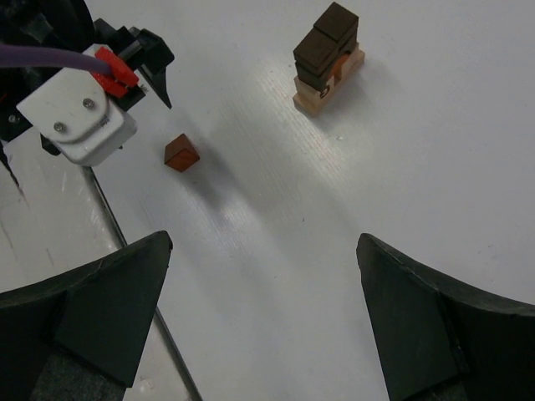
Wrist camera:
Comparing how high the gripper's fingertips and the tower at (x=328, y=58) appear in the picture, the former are lower.
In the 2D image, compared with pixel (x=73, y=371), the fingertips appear higher.
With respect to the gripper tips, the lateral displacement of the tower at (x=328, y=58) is 5.2 cm right.
